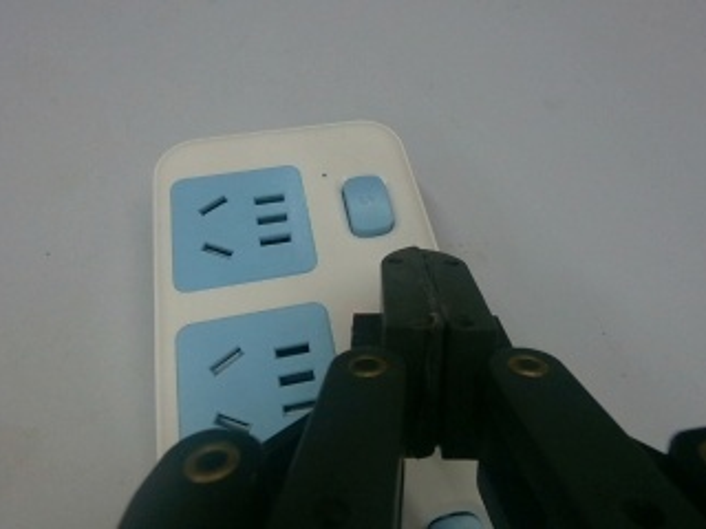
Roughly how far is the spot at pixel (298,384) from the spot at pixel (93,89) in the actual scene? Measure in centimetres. About 14.8 cm.
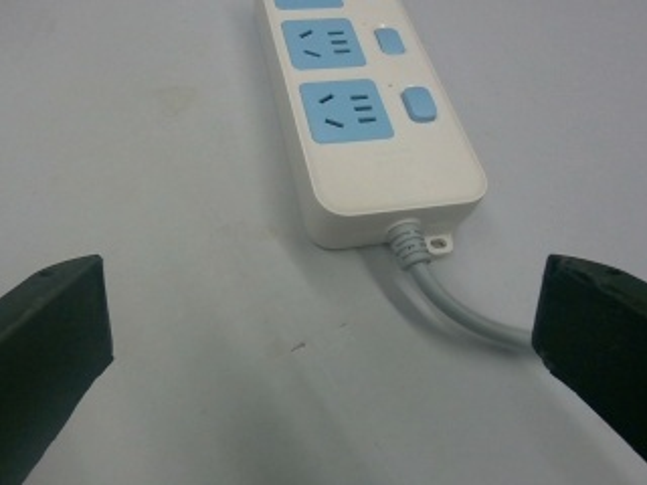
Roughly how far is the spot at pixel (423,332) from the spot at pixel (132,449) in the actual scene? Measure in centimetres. About 11.2 cm.
